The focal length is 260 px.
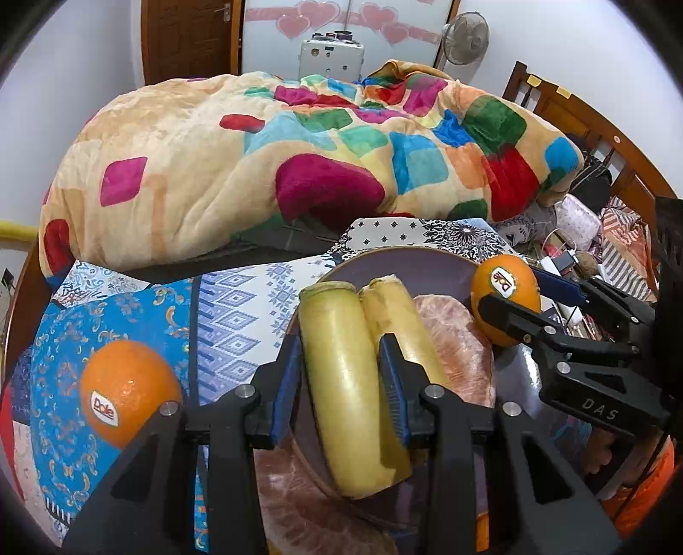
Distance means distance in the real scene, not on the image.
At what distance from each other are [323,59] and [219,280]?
151.8 centimetres

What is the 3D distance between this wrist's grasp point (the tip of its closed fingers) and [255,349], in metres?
0.062

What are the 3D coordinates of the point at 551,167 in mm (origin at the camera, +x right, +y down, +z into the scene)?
(437, -223, 383)

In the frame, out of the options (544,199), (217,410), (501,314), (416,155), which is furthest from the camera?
(544,199)

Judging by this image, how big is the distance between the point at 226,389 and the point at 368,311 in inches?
3.86

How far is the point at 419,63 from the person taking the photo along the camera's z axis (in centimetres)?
143.3

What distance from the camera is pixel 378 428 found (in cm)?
9.5

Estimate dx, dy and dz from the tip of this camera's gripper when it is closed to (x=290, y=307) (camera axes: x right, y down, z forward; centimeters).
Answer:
(-3.5, -1.3, 4.4)

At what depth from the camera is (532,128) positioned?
39.1cm

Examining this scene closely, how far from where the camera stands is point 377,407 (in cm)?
10.0

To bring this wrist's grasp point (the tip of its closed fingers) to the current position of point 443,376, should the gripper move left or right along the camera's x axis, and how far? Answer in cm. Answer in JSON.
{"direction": "right", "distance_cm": 5.1}

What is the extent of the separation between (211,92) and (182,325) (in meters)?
0.683

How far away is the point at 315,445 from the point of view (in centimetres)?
11.0

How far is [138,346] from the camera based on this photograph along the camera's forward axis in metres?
0.107

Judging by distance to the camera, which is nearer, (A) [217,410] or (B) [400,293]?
(A) [217,410]

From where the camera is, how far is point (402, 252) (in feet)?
0.642

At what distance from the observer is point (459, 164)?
0.429 meters

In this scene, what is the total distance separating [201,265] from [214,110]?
352 mm

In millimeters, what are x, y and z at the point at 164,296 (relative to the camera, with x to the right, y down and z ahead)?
(-136, 17, 167)

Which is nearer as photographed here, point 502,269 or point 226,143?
point 502,269

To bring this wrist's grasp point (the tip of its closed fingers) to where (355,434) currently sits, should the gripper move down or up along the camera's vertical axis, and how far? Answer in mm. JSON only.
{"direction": "down", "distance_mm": 31}

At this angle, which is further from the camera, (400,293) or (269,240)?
(269,240)

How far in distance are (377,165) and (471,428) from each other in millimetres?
387

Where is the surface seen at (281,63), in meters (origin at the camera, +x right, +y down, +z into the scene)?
(-0.408, -1.411, 1.293)

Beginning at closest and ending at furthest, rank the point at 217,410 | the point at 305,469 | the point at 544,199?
the point at 217,410 → the point at 305,469 → the point at 544,199

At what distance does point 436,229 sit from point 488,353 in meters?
0.150

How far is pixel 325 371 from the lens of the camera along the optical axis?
111mm
